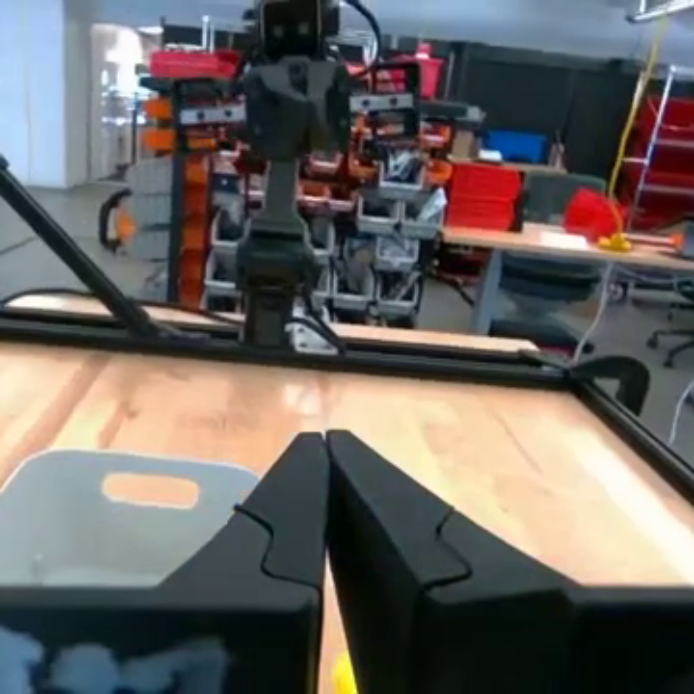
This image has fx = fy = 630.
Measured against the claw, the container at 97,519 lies left.
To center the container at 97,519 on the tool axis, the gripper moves 10.9 cm to the left and 17.0 cm down.
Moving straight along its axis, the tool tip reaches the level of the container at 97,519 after 21.8 cm.
